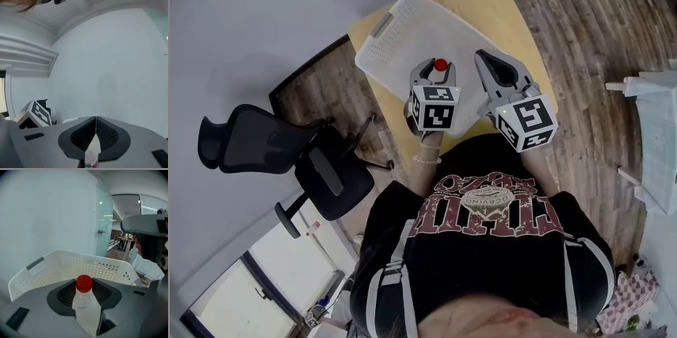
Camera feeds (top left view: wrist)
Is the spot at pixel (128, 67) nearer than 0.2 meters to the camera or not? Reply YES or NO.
NO
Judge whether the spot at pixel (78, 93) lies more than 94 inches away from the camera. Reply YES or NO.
NO
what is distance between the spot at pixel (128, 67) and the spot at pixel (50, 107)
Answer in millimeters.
1920 millimeters
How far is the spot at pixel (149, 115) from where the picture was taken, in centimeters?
39.4 centimeters
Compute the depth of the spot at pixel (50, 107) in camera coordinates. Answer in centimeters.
150.8 centimeters
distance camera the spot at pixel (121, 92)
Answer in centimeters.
61.2 centimeters
